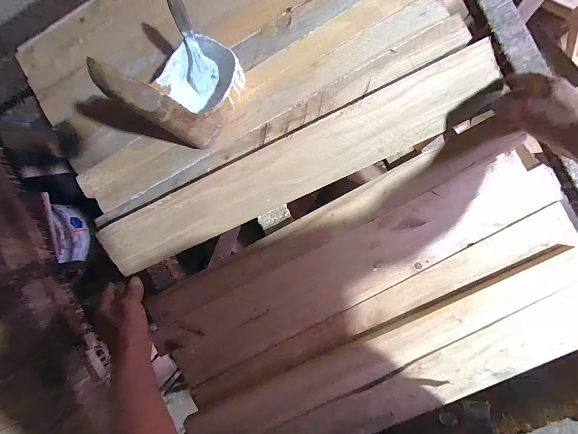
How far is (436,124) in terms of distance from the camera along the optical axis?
43.2 cm

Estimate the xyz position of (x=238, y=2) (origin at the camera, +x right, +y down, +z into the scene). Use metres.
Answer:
(-0.088, -0.372, 0.456)

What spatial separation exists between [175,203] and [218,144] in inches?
5.07

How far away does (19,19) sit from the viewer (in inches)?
18.01

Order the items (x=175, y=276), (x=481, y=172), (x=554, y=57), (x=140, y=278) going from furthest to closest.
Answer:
(x=554, y=57) → (x=175, y=276) → (x=140, y=278) → (x=481, y=172)

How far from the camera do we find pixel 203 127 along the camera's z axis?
39.1 cm

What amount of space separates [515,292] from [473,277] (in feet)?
0.240

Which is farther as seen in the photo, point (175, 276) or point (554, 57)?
point (554, 57)

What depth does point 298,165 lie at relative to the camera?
0.445m

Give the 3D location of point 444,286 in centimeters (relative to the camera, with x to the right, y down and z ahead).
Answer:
(26.0, 11.6, 44.2)

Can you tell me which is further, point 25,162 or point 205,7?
point 25,162

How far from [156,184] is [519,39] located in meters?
0.682

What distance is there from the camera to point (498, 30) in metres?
0.449

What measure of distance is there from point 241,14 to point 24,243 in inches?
24.75

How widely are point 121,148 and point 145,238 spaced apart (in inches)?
6.82

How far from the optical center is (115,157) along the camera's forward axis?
49.3 centimetres

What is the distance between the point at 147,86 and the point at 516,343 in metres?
0.654

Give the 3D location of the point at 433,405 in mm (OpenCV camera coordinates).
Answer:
(249, 326, 455)

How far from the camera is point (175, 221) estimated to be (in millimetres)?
475

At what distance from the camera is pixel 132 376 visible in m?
0.373

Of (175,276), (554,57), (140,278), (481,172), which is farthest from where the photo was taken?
(554,57)

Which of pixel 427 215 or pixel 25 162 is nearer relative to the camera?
pixel 427 215

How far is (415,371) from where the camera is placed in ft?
1.487
